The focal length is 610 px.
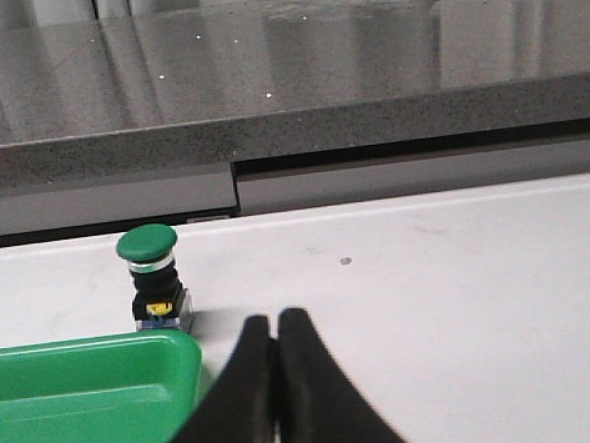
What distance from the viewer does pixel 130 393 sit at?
38.0 centimetres

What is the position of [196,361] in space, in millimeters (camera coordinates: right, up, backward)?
(-58, -81, -362)

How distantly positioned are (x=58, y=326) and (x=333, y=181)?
0.259m

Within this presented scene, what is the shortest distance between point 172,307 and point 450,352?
17.5 cm

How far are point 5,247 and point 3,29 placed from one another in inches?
26.12

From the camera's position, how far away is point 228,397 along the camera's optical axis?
0.084 metres

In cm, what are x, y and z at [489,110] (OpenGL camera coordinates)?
(16.2, 9.3, -51.6)

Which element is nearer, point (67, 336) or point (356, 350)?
point (356, 350)

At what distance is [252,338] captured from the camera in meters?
0.101

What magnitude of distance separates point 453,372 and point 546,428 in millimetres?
57

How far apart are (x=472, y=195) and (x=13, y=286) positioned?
39.8 centimetres

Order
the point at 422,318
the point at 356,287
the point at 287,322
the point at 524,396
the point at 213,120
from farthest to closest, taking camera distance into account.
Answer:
the point at 213,120 > the point at 356,287 > the point at 422,318 > the point at 524,396 > the point at 287,322

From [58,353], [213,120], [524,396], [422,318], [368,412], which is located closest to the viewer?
[368,412]

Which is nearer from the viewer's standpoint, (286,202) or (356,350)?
(356,350)

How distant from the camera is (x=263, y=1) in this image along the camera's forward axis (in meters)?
1.001

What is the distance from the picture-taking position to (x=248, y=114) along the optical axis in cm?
51.3

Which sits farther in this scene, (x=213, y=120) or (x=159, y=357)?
(x=213, y=120)

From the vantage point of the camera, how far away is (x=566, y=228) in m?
0.491

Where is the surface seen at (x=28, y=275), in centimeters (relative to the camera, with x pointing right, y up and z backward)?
(-22.4, -4.5, -51.1)

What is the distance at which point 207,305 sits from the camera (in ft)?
1.477

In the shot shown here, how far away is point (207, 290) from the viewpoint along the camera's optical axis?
0.466m

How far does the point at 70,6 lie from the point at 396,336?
0.881 meters

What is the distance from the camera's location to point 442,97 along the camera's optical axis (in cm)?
50.8
